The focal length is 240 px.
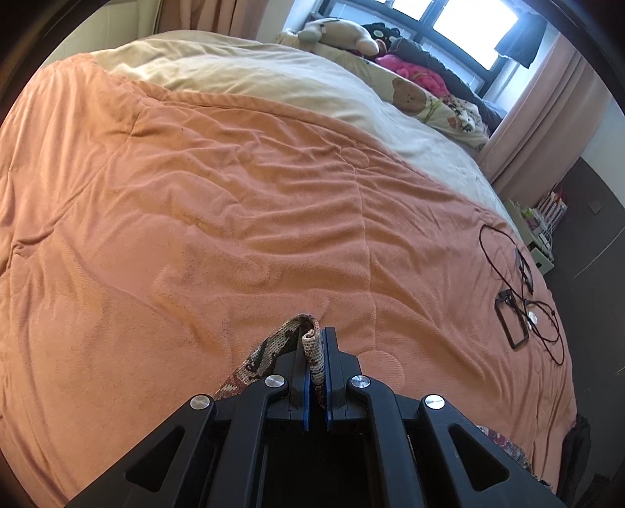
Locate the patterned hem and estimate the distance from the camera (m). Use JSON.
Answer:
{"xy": [313, 347], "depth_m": 0.087}

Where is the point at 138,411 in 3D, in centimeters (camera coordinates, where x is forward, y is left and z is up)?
(11.2, 12.2, -9.7)

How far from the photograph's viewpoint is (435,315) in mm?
247

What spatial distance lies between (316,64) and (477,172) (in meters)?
0.763

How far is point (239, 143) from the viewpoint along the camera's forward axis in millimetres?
302

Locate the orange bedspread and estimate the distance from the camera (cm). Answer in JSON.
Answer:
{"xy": [195, 215], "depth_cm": 21.7}

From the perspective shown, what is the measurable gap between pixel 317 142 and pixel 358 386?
1.252 feet

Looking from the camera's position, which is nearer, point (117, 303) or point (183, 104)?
point (117, 303)

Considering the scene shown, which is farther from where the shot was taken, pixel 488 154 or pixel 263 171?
pixel 488 154

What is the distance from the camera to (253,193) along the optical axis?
0.265m

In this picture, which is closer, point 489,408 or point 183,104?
point 489,408

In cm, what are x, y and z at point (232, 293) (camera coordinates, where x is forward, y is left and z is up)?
(18.7, 6.7, -1.8)

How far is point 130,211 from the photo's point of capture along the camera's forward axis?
0.619 ft

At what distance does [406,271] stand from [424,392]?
0.458 ft

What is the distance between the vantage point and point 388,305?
9.14 inches

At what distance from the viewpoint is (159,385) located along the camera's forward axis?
5.04 inches

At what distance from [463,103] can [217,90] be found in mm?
1262

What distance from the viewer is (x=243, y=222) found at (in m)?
0.236

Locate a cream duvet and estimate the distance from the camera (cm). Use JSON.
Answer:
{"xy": [274, 82], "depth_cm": 37.2}

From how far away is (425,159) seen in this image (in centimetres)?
55.7
